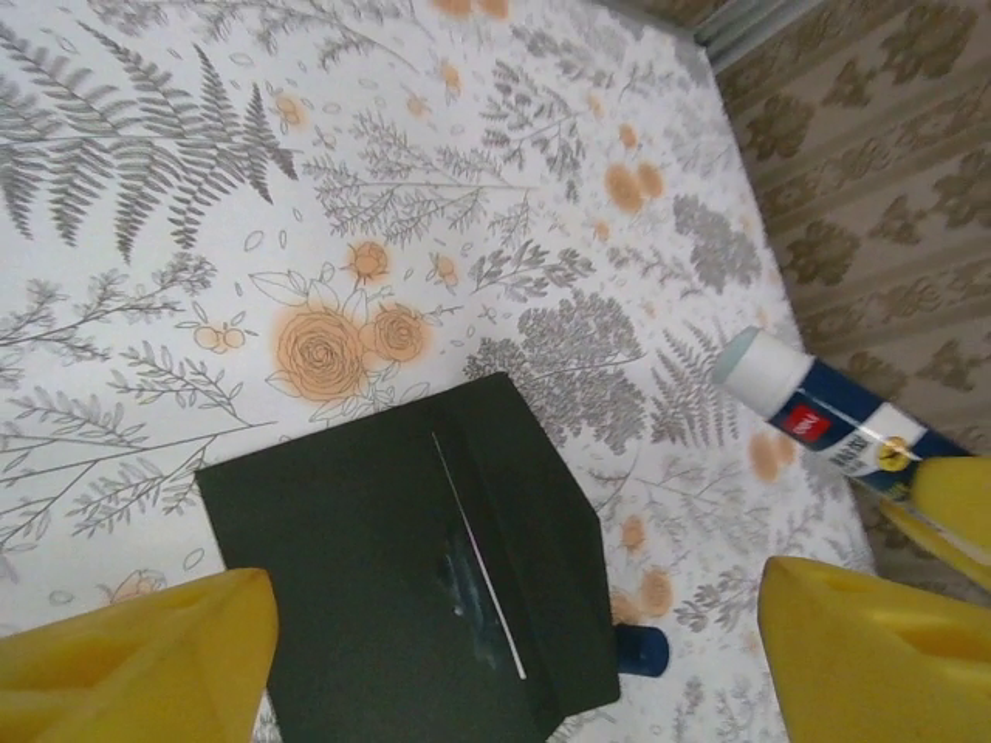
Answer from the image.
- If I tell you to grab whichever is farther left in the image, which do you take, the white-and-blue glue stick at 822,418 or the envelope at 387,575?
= the envelope
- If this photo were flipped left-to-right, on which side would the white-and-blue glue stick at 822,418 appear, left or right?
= left
